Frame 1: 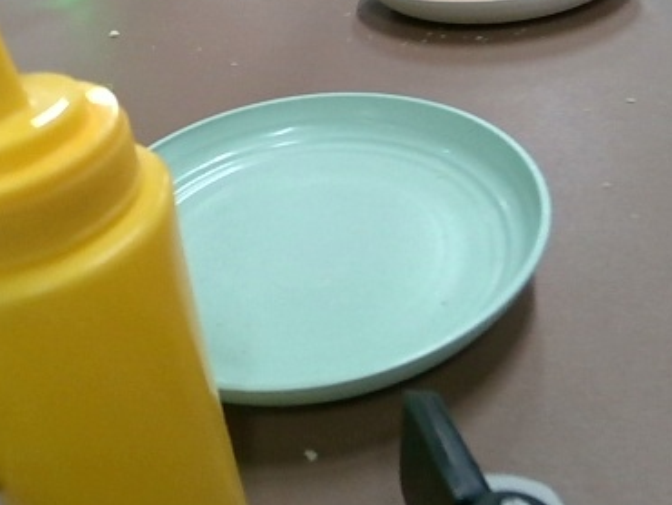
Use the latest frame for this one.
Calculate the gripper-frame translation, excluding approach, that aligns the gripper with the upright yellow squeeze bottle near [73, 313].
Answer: 1.5 cm left / 4.4 cm up
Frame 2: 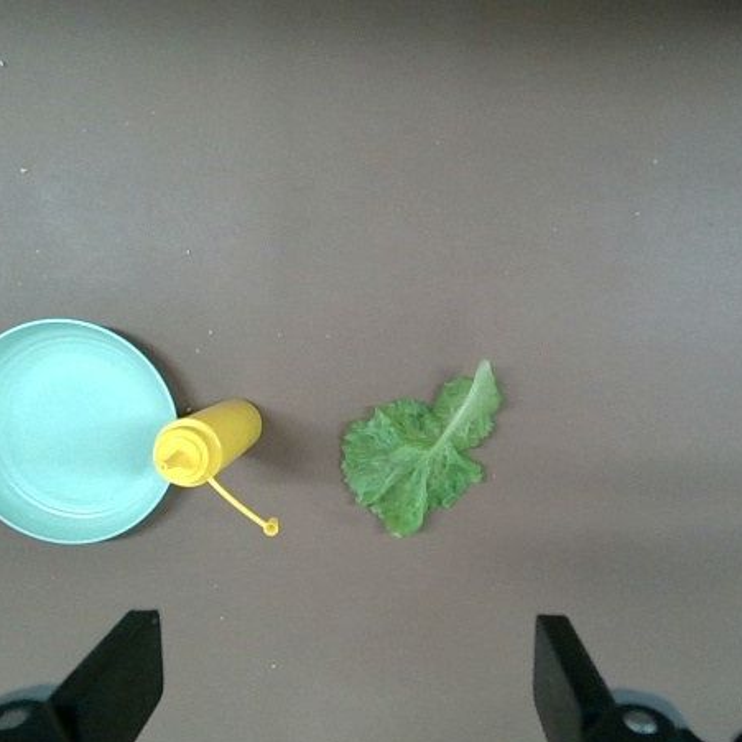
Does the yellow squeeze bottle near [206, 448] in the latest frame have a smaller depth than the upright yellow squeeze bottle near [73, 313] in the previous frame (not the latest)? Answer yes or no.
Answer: no
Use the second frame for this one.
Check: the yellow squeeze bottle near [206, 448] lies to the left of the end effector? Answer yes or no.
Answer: yes
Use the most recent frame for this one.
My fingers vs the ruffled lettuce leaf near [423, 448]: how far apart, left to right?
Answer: 3.9 cm right
